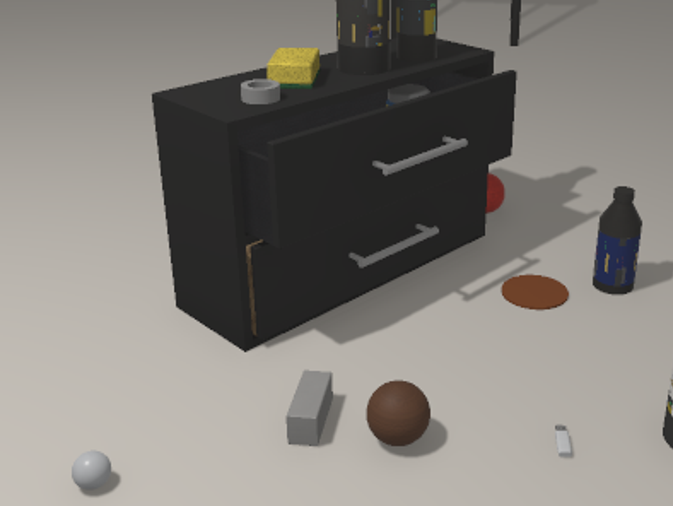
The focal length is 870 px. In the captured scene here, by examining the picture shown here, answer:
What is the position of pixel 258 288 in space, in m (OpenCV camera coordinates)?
(-0.100, 0.045, 1.141)

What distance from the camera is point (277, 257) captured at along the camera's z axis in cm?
114.5

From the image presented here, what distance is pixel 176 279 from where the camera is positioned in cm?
126.2

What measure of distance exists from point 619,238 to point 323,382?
50.3cm

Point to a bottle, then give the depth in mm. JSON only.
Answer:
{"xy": [617, 245], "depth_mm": 1246}

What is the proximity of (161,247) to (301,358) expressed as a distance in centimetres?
42.0

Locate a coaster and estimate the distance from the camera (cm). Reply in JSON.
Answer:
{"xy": [535, 293], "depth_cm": 128.6}

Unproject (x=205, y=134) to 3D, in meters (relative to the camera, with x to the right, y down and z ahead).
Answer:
(-0.160, -0.146, 1.077)

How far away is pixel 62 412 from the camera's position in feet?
3.534

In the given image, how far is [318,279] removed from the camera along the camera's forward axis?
1212mm

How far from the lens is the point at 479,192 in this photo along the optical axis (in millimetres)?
1402

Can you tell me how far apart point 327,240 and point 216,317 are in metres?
0.185

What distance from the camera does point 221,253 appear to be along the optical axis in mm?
1143

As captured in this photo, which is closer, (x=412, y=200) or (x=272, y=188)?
(x=272, y=188)

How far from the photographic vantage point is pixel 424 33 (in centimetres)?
125.8

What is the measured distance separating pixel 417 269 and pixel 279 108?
40.9cm

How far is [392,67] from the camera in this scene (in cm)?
125.0

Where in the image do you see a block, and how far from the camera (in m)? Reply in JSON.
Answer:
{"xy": [310, 409], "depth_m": 0.996}
